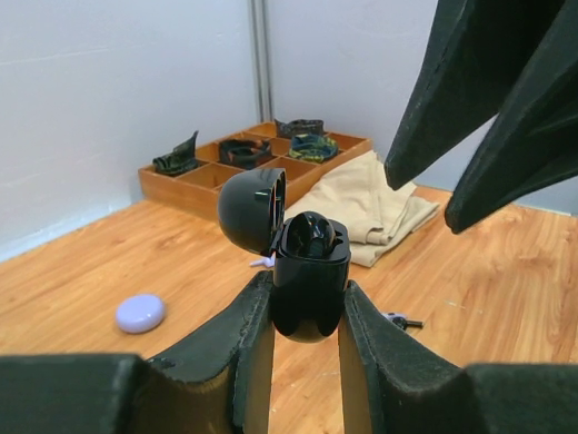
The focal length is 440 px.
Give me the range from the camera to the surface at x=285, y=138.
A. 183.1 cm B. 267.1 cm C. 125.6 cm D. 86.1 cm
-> D
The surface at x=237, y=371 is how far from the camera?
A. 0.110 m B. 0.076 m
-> B
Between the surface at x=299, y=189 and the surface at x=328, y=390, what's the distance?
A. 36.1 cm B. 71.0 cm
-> A
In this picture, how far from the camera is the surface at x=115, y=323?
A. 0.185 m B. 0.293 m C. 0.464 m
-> C
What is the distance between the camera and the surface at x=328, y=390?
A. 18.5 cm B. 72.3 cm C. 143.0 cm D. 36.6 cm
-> D
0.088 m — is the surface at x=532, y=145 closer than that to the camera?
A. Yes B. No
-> B
